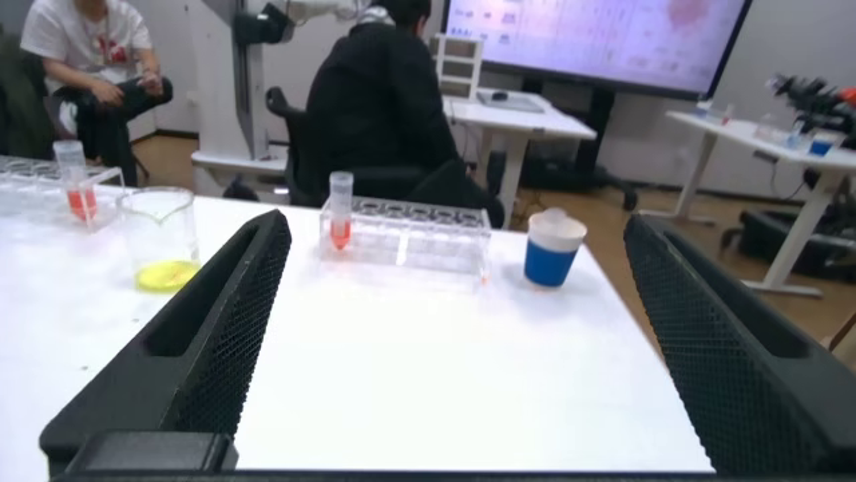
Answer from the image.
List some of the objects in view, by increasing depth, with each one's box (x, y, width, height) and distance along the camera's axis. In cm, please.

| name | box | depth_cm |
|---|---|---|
| white desk | [0, 198, 710, 283] | 46.0 |
| clear glass beaker | [118, 187, 83, 105] | 47.9 |
| blue and white paper cup | [524, 209, 63, 79] | 56.8 |
| clear centrifuge tube | [329, 171, 25, 79] | 57.9 |
| clear centrifuge tube | [54, 141, 44, 81] | 58.5 |
| clear plastic tube rack | [320, 197, 171, 86] | 62.4 |
| black office chair | [266, 87, 163, 121] | 130.9 |
| white desk | [444, 92, 153, 134] | 175.0 |
| white desk | [641, 111, 215, 186] | 177.1 |
| white desk | [191, 145, 98, 59] | 226.4 |
| large display screen | [445, 0, 305, 96] | 280.2 |

